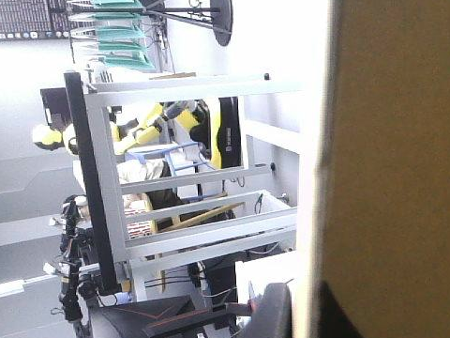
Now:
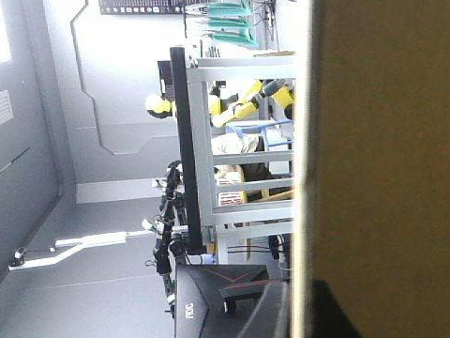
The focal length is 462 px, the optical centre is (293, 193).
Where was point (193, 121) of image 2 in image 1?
[96, 149]
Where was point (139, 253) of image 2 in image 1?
[40, 302]
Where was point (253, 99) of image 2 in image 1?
[155, 123]
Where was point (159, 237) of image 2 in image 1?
[65, 280]
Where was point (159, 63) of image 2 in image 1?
[42, 91]
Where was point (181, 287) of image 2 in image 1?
[98, 333]
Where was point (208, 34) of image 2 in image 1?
[98, 58]
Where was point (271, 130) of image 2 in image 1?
[174, 154]
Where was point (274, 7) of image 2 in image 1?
[165, 29]
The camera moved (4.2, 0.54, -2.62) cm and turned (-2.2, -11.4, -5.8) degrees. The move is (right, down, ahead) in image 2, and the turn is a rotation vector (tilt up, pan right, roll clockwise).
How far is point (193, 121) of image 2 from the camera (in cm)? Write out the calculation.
Match in image 1: (96, 149)
Lens distortion: small
With the camera's turn undone = (96, 149) rotated by (2.2, 11.4, 5.8) degrees = (202, 120)
Disparity in x = 202 − 193 = 9 px, too small to triangulate
Depth ≈ 164.3 cm
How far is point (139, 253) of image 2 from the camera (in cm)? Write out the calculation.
Match in image 1: (40, 302)
Lens distortion: small
With the camera's turn undone = (40, 302) rotated by (2.2, 11.4, 5.8) degrees = (143, 256)
Disparity in x = 143 − 139 = 4 px, too small to triangulate
Depth ≈ 408.2 cm
